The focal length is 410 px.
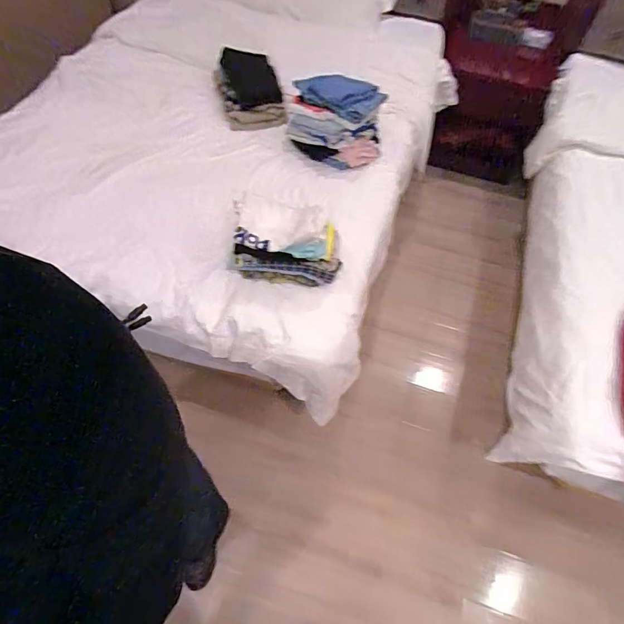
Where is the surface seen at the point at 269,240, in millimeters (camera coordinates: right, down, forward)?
(-100, -169, 984)

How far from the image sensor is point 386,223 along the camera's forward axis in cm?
131.0

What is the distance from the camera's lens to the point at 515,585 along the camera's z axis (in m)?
1.159

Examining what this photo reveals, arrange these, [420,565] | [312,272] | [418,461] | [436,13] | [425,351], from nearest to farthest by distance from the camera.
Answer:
[312,272]
[420,565]
[418,461]
[425,351]
[436,13]

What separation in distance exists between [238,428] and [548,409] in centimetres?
88.2

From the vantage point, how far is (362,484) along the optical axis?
1.264 metres

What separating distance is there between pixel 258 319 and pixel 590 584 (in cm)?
119.6

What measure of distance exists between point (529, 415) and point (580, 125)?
1321mm

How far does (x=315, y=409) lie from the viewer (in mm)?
1088

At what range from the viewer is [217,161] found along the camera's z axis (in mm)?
1370

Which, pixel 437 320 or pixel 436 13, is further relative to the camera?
pixel 436 13

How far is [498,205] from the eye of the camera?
1944 millimetres

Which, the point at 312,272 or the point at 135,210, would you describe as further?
the point at 135,210

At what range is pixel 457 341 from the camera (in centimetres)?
162.7

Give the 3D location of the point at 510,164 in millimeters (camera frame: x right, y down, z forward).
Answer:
(995, -741, 2069)

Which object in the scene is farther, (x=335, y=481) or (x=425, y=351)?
(x=425, y=351)

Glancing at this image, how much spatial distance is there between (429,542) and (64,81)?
1913 millimetres

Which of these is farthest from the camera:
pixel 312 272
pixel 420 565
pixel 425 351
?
pixel 425 351

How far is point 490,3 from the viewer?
1806 millimetres

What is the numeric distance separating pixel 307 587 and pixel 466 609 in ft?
1.443

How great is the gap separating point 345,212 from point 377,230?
115 millimetres

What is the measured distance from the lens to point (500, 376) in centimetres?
152.5

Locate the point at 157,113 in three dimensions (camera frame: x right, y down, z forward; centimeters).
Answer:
(-53.7, -69.1, 144.0)
